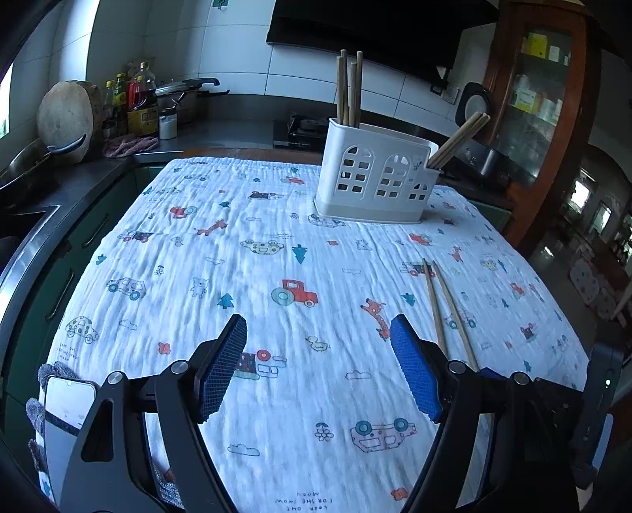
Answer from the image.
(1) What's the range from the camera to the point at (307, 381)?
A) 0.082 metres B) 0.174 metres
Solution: B
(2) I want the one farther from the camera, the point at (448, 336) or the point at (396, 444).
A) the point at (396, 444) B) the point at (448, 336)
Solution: B
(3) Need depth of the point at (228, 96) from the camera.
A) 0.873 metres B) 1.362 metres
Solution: A
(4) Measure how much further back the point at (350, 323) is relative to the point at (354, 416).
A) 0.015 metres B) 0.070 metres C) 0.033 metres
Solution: B
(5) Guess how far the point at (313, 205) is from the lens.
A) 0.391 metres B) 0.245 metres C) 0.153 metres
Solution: A
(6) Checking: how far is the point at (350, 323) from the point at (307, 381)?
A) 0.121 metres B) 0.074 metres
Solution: B
